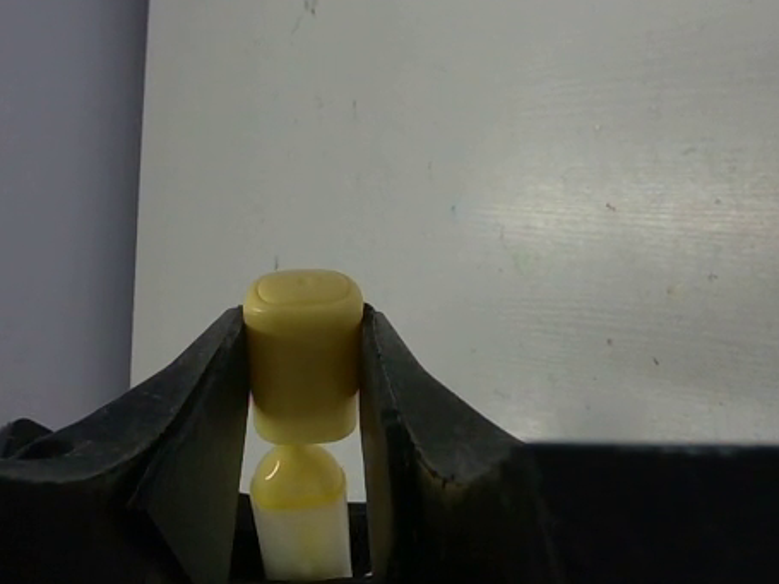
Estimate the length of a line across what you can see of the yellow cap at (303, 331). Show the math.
True size ≈ 3.8 cm
Opposite edges: (303, 271), (303, 442)
Apparent size = 442 - 271 = 171 px
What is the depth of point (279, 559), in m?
0.169
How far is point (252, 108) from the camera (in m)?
0.590
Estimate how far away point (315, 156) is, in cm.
53.6
